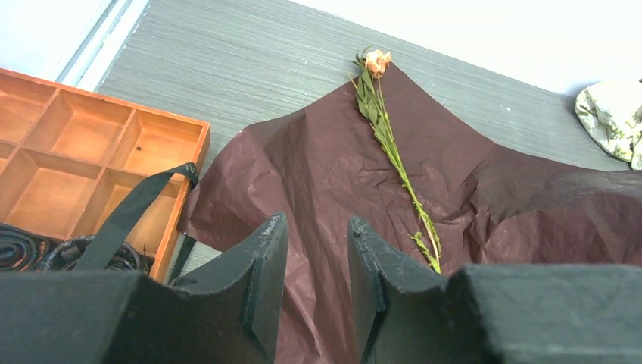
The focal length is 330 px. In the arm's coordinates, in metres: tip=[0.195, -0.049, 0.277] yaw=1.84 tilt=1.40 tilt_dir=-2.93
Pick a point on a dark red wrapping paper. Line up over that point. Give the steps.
Dark red wrapping paper: at (522, 208)
Where the gripper would land: (250, 309)
Gap right in the image ≈ 0.344 m
Gap up in the image ≈ 0.131 m
Image right, in the arm's axes = (cos(yaw), sin(yaw)) = (cos(1.84), sin(1.84)) = (-0.266, 0.964)
Image up, in the arm's axes = (-sin(yaw), cos(yaw)) = (-0.964, -0.266)
Move = gap right × image right + gap up × image up = 0.344 × (-0.266, 0.964) + 0.131 × (-0.964, -0.266) = (-0.218, 0.297) m
Goal = tip + move = (0.195, -0.049) + (-0.218, 0.297) = (-0.023, 0.248) m
Distance to move = √((-0.218)² + 0.297²) = 0.368 m
Lined up before the move (within 0.02 m)? 0.368 ≥ 0.02, so no
